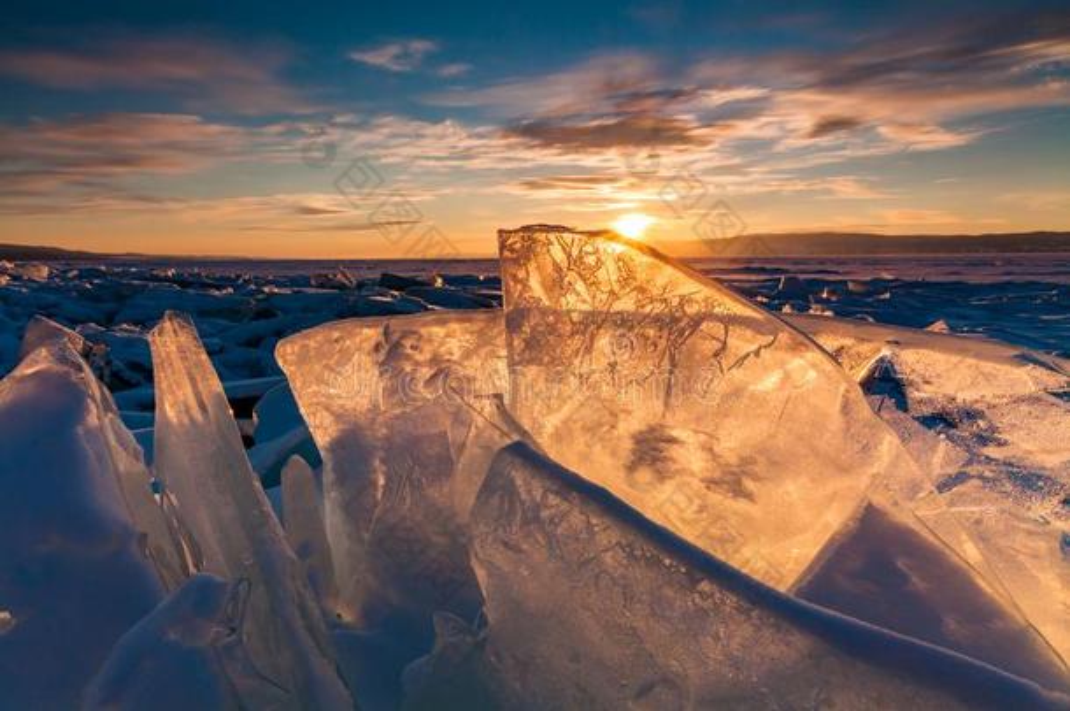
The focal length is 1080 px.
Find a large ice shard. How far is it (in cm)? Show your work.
Position in the image: (688, 399)
Endpoints: (502, 269), (853, 518)
Size in pixels = sqrt((853 - 502)^2 + (518 - 269)^2) = 430 px
Actual size ≈ 63.8 cm
Distance from the camera = focal length * actual size / size in pixels = 1080 * 63.8 / 430 = 160.2 cm
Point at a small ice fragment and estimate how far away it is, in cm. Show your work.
Position in the image: (307, 527)
Endpoints: (292, 457), (327, 608)
Size in pixels = sqrt((327 - 292)^2 + (608 - 457)^2) = 155 px
Actual size ≈ 25.5 cm
Distance from the camera = focal length * actual size / size in pixels = 1080 * 25.5 / 155 = 177.7 cm
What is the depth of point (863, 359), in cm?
194.7
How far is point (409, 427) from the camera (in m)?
1.681
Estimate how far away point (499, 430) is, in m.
1.422
